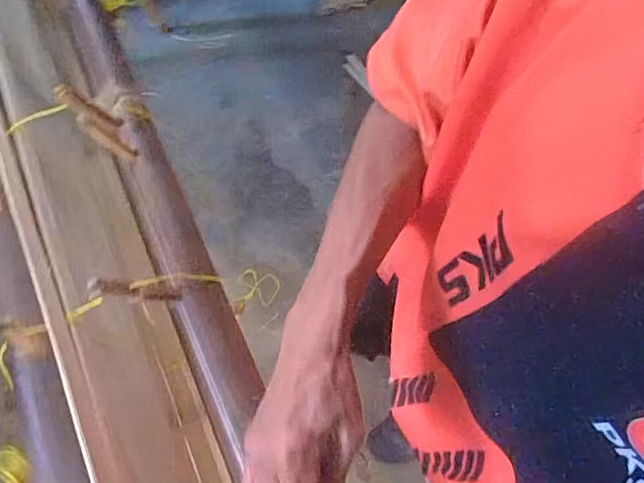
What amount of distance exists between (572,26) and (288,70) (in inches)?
64.58

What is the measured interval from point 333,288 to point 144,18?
1.429 metres

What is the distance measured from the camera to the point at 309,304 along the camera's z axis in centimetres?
34.1

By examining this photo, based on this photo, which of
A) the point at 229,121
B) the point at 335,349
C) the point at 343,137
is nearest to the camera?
the point at 335,349

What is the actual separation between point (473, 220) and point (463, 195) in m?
0.021

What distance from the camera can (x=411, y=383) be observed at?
1.492 feet

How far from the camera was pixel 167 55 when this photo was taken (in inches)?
61.66

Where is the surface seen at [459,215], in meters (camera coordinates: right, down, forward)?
(0.093, -0.017, 0.344)

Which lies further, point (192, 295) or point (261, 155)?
point (261, 155)

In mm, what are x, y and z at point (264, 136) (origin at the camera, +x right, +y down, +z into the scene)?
(-166, -305, 1493)

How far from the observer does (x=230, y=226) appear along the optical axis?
53.31 inches

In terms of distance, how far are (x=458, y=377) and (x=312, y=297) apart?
0.132m

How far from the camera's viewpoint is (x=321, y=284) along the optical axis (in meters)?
0.342

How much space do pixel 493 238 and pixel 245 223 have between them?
111.4 cm

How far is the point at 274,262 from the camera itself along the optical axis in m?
1.363

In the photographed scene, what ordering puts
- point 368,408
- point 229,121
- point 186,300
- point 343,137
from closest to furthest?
1. point 186,300
2. point 368,408
3. point 343,137
4. point 229,121

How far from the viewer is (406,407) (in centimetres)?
46.1

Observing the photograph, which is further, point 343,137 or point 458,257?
point 343,137

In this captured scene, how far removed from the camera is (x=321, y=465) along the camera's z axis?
286mm

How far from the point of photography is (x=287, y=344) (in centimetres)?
33.8

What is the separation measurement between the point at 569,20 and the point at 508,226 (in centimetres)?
10.4

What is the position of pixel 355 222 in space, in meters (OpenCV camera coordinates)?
(0.023, -0.013, 0.352)

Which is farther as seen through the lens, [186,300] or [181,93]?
[181,93]
